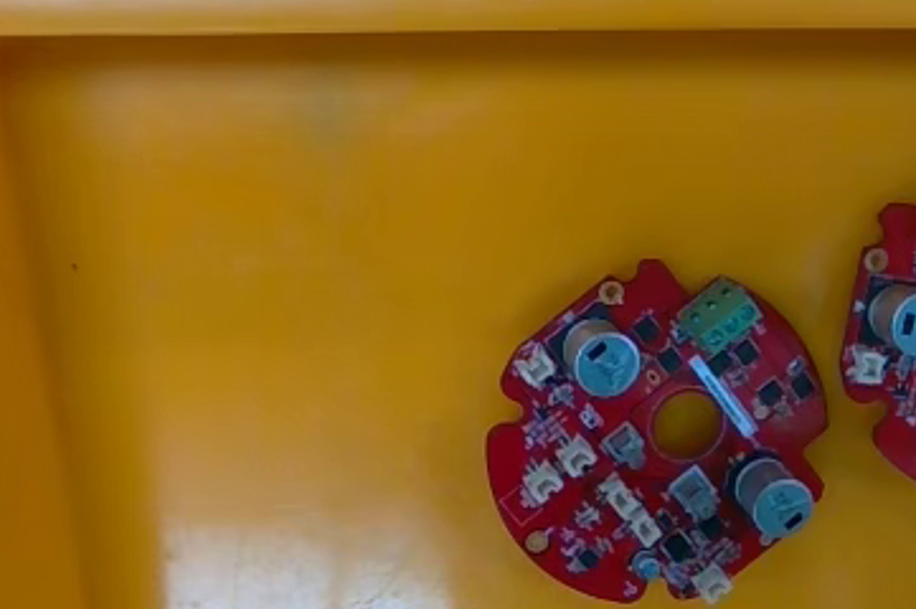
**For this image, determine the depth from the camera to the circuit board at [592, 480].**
26.4 cm

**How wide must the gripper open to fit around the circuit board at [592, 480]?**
9.2 cm

